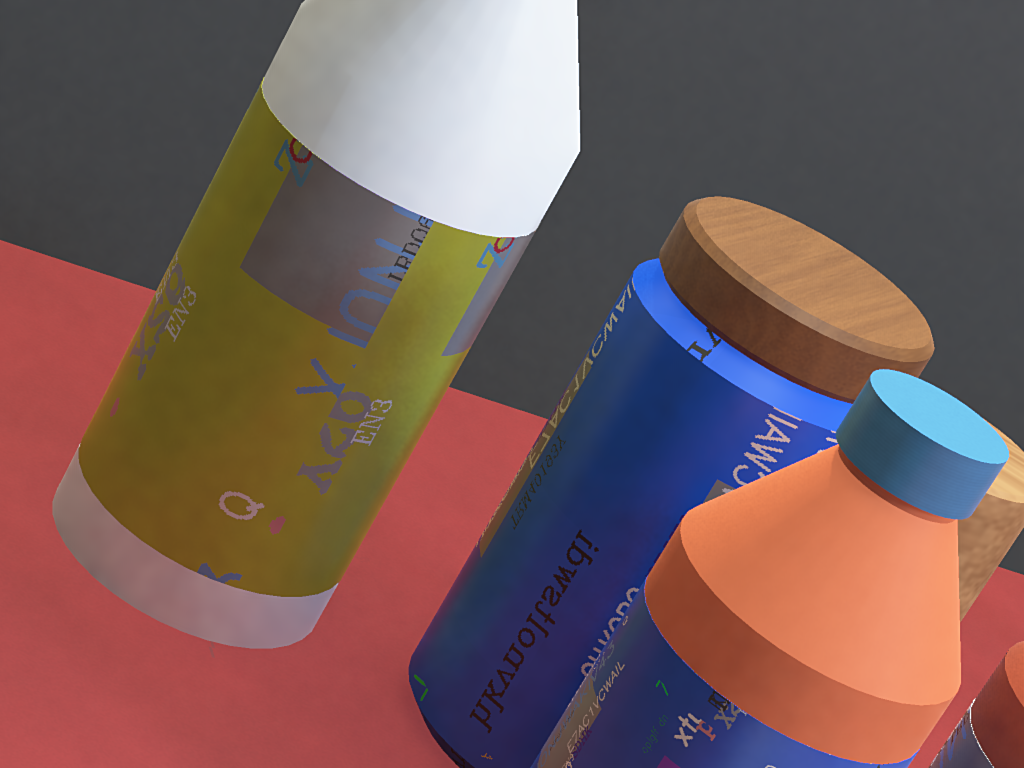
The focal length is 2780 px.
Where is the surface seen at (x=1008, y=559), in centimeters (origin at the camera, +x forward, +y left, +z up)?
(128.8, -23.0, -8.1)

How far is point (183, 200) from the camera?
1078mm

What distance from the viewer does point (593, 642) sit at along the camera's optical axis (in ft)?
1.972

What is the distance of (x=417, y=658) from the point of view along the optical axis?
637mm

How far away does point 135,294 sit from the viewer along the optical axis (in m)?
0.759

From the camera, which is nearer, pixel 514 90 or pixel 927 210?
pixel 514 90

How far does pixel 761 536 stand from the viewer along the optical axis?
0.519 meters

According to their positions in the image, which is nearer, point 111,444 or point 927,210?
point 111,444

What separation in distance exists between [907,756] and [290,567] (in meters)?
0.155

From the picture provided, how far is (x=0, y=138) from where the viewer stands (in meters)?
1.044

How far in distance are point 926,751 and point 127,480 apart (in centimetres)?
25.5

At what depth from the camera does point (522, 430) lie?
80.8 centimetres

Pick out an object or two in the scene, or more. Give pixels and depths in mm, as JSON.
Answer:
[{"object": "jar", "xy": [648, 447], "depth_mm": 587}]

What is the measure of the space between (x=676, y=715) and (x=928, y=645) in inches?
1.92

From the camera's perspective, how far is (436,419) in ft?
2.576

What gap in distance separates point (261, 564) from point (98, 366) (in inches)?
4.64

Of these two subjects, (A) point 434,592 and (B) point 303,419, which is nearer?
(B) point 303,419

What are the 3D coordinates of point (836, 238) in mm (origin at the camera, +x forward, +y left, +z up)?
(1169, -136, 61)
